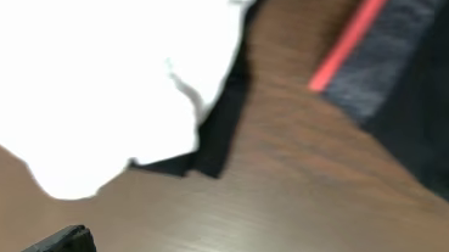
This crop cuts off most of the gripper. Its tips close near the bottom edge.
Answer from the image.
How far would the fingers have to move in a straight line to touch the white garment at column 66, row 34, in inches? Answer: 7.5
